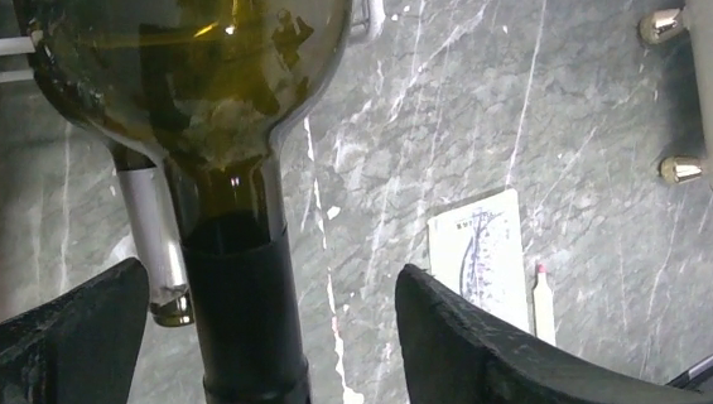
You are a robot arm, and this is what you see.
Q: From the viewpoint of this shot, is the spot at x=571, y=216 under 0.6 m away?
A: yes
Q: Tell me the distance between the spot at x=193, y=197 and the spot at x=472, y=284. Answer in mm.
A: approximately 295 mm
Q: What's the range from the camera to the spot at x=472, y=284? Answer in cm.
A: approximately 38.8 cm
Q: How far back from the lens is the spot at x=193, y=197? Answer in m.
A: approximately 0.123 m
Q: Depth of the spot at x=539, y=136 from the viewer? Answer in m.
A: approximately 0.414 m
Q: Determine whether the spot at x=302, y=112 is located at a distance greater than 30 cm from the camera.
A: no
